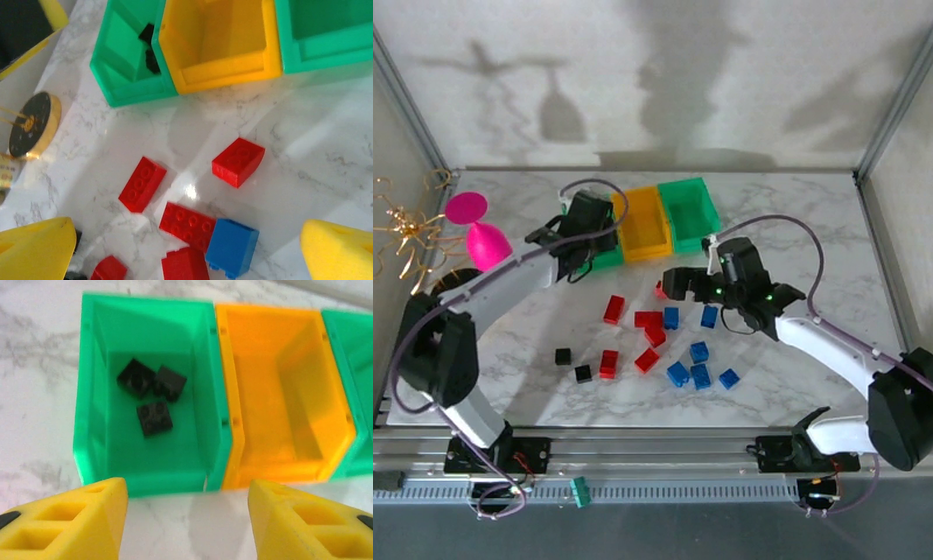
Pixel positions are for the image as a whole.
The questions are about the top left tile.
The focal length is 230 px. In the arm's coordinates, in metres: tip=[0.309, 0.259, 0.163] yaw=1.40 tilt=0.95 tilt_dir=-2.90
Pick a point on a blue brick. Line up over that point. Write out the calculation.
Blue brick: at (231, 247)
Going straight down, the gripper lands at: (268, 237)
Offset right in the picture ≈ -0.025 m
Offset up in the picture ≈ -0.008 m
Picture right, in the arm's axes = (cos(yaw), sin(yaw)) = (cos(1.40), sin(1.40)) = (0.170, 0.985)
Picture up, in the arm's axes = (-sin(yaw), cos(yaw)) = (-0.985, 0.170)
Move = offset right × picture right + offset up × picture up = -0.025 × (0.170, 0.985) + (-0.008) × (-0.985, 0.170) = (0.004, -0.026) m
Target = tip + move = (0.309, 0.259) + (0.004, -0.026) = (0.313, 0.233) m
Length of the move = √(0.004² + (-0.026)²) = 0.026 m
Already lined up (within 0.02 m)? 0.026 ≥ 0.02, so no
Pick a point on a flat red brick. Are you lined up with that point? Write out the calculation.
Flat red brick: at (187, 222)
Going straight down, the gripper lands at: (268, 237)
Offset right in the picture ≈ -0.072 m
Offset up in the picture ≈ 0.014 m
Picture right, in the arm's axes = (cos(yaw), sin(yaw)) = (cos(1.40), sin(1.40)) = (0.170, 0.985)
Picture up, in the arm's axes = (-sin(yaw), cos(yaw)) = (-0.985, 0.170)
Move = offset right × picture right + offset up × picture up = -0.072 × (0.170, 0.985) + 0.014 × (-0.985, 0.170) = (-0.026, -0.069) m
Target = tip + move = (0.309, 0.259) + (-0.026, -0.069) = (0.283, 0.190) m
Length of the move = √((-0.026)² + (-0.069)²) = 0.074 m
Lined up (within 0.02 m)? 0.074 ≥ 0.02, so no
